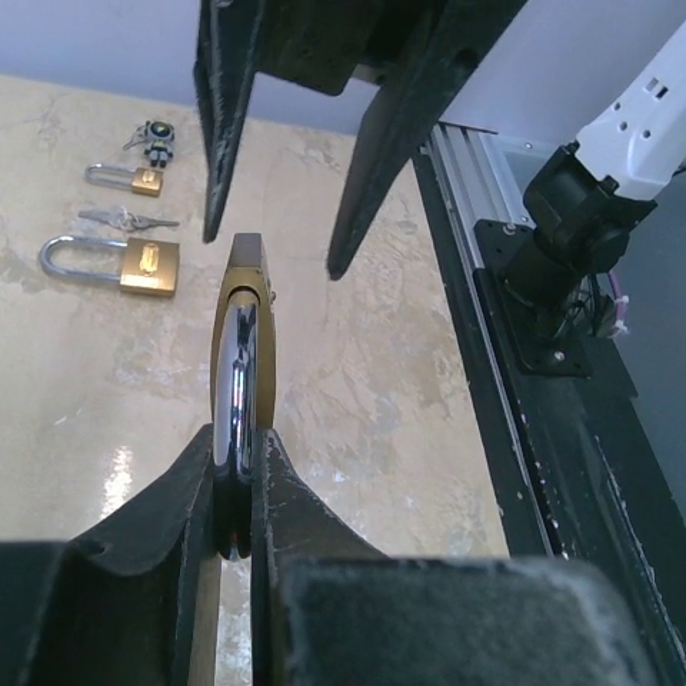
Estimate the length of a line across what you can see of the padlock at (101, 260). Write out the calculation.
True size ~ 11.8 cm
Edges: (41, 253), (178, 271)
Apparent size = sqrt((178 - 41)**2 + (271 - 253)**2) = 138 px
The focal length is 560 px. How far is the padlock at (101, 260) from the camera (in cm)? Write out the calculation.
Distance = focal length * true size / apparent size = 560 * 11.8 / 138 = 47.9 cm
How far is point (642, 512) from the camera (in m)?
0.425
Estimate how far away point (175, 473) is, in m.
0.107
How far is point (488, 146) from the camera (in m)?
0.716
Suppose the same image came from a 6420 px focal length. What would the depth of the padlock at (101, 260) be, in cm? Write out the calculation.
Distance = focal length * true size / apparent size = 6420 * 11.8 / 138 = 549.0 cm
